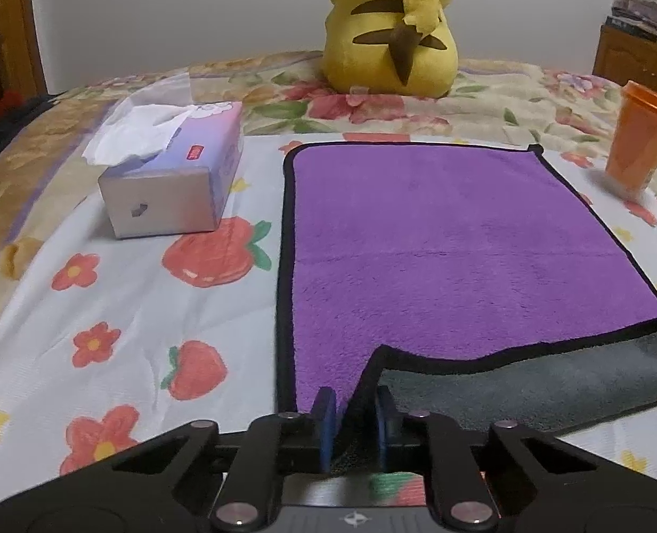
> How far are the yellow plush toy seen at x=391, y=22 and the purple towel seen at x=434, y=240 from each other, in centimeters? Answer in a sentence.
The actual distance between the yellow plush toy seen at x=391, y=22 and the purple towel seen at x=434, y=240 is close to 44.7 centimeters.
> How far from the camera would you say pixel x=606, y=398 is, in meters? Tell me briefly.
Pixel x=606, y=398 lies at roughly 0.162 meters from the camera.
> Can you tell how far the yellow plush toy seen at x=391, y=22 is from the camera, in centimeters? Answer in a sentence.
The distance from the camera to the yellow plush toy seen at x=391, y=22 is 53.3 centimeters.
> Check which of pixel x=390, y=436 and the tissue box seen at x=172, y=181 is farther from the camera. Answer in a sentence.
Of pixel x=390, y=436 and the tissue box seen at x=172, y=181, the one with the larger depth is the tissue box seen at x=172, y=181.
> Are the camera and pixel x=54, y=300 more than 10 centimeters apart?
Yes
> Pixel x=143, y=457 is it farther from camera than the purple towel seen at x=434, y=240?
No
